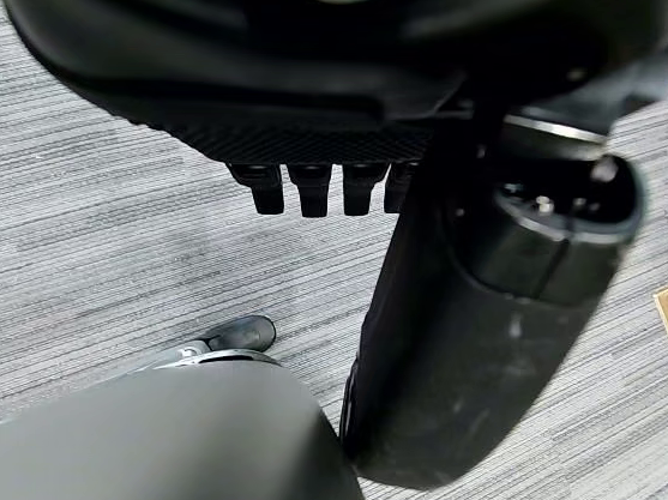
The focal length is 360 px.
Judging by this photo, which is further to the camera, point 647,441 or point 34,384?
point 647,441

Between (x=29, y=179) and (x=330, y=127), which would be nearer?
(x=330, y=127)

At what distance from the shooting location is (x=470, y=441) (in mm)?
71

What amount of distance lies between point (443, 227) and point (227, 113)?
1.65 inches

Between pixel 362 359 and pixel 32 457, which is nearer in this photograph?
pixel 362 359

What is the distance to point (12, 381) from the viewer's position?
530 millimetres

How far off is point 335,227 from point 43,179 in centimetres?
47.5

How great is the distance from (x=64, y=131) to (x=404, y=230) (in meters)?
0.731

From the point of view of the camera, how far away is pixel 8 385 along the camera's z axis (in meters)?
0.529

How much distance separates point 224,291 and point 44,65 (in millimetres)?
562

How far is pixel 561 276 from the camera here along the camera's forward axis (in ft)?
0.165

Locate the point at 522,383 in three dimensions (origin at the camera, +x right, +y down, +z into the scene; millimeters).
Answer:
(32, 23, 60)

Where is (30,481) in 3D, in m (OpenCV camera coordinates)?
(-0.082, 0.063, 0.095)

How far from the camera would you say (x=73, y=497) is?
0.092m

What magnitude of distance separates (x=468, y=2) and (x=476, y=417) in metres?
0.066

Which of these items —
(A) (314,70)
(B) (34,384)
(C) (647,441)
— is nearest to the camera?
(A) (314,70)

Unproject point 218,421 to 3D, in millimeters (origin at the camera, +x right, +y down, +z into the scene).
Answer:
(-37, 55, 115)

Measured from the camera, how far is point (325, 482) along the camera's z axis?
0.348 ft

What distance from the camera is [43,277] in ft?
1.842

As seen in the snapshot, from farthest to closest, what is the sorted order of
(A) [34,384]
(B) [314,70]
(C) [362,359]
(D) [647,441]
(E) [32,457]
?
(D) [647,441], (A) [34,384], (E) [32,457], (C) [362,359], (B) [314,70]

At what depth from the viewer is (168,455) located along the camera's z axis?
10.4 centimetres

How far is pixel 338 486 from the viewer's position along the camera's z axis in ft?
0.354

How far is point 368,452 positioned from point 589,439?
2.715 ft
